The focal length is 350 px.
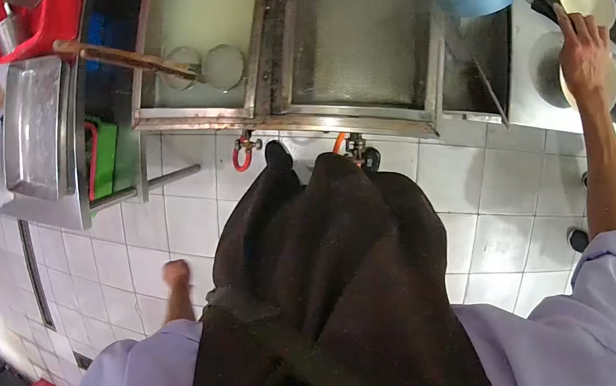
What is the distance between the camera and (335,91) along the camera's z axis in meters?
0.744

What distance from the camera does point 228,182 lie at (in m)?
1.616

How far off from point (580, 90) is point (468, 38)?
32.1 cm

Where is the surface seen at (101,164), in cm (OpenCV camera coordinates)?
(-63.1, -8.0, 93.8)

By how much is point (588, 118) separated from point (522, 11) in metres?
0.289

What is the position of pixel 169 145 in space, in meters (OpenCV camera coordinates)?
(-0.646, -0.210, 1.542)

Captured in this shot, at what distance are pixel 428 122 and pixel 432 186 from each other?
0.839 meters

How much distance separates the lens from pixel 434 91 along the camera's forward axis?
0.606m

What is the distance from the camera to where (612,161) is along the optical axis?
350 millimetres

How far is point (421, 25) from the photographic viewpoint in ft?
2.163

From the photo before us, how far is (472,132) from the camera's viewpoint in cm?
133.3

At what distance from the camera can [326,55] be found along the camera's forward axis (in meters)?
0.719

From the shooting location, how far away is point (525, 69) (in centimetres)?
56.1

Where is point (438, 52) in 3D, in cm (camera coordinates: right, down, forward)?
(24.0, -26.5, 59.1)

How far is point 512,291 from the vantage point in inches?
57.86
